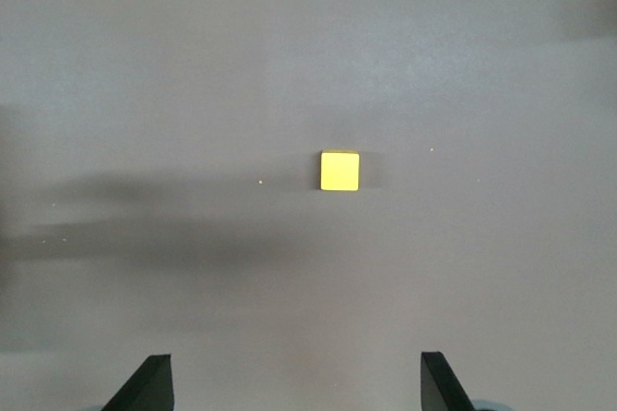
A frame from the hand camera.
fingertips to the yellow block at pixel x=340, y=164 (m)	0.412
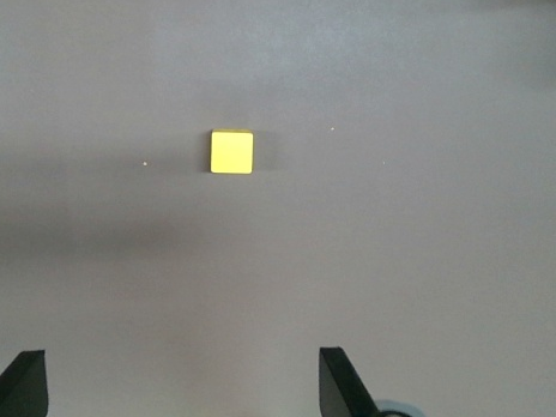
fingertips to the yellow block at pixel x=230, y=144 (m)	0.414
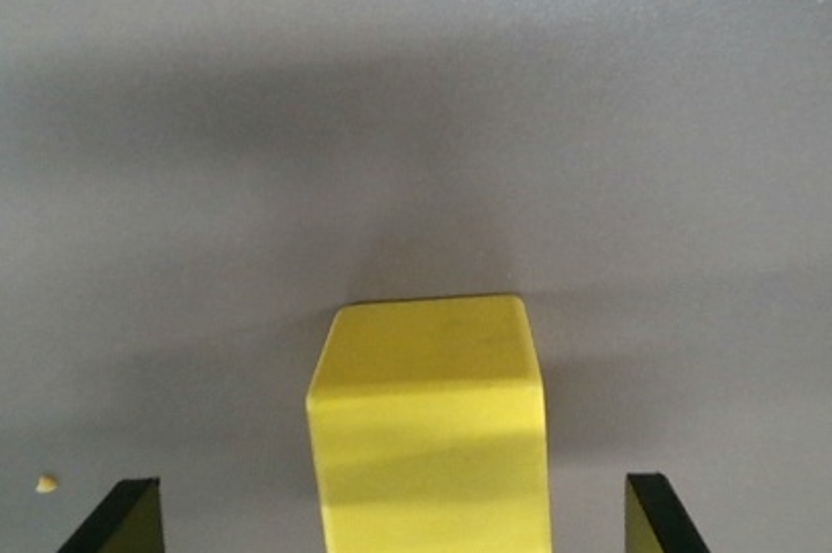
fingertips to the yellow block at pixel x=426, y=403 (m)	0.019
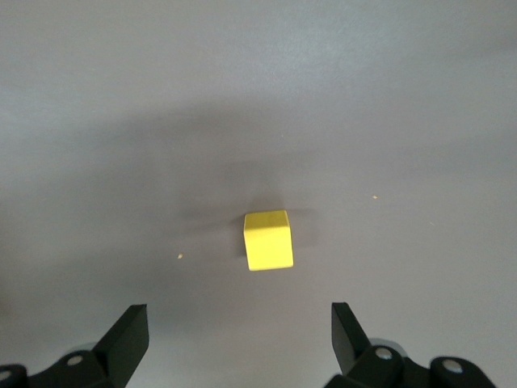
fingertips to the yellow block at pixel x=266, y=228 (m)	0.172
